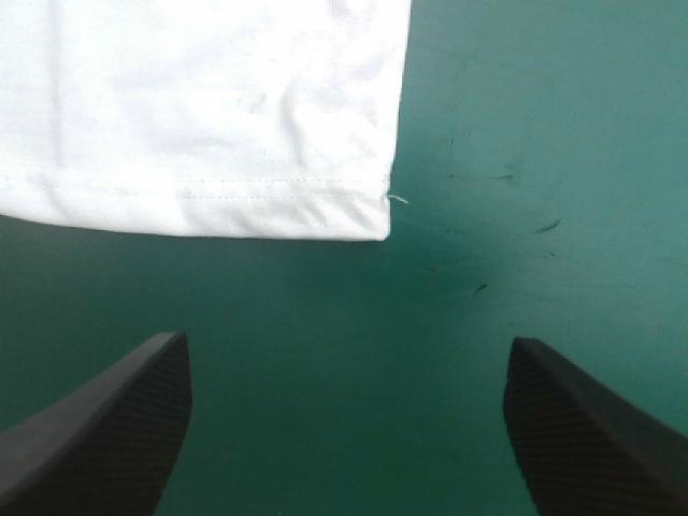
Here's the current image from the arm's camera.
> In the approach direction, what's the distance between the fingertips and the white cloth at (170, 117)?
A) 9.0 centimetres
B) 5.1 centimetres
A)
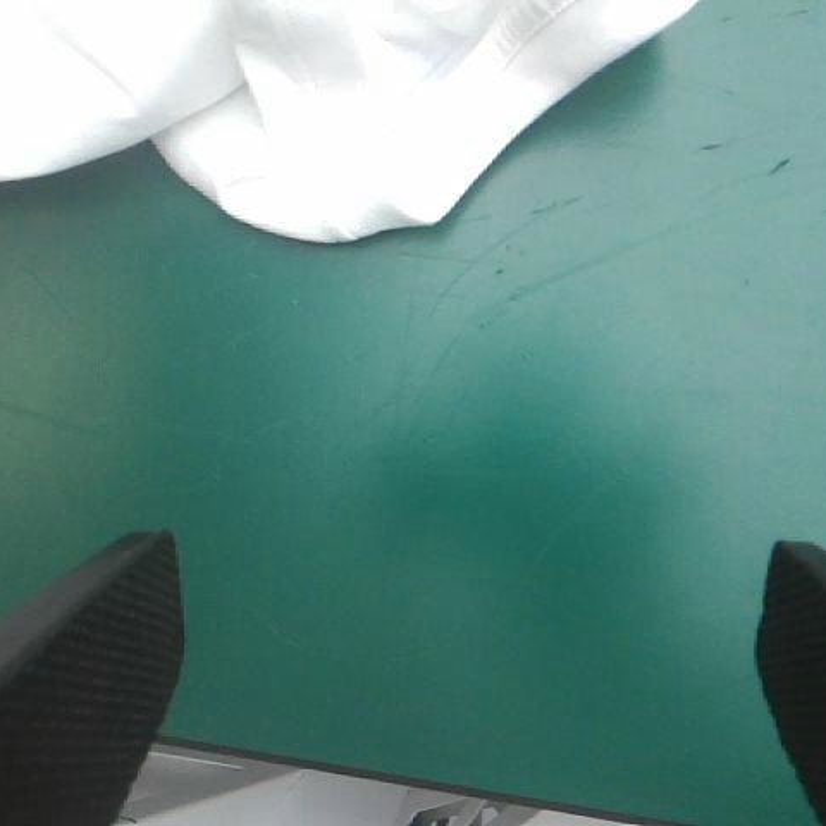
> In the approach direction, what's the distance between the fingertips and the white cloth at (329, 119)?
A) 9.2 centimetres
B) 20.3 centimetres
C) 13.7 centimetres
C)
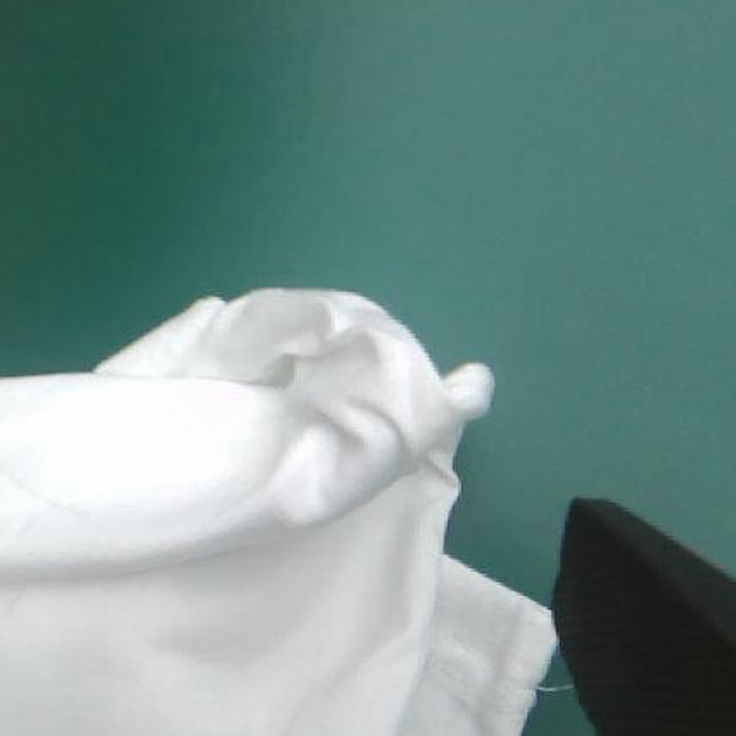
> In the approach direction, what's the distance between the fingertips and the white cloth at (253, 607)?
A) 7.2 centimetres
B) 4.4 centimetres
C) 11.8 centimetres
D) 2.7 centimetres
A)
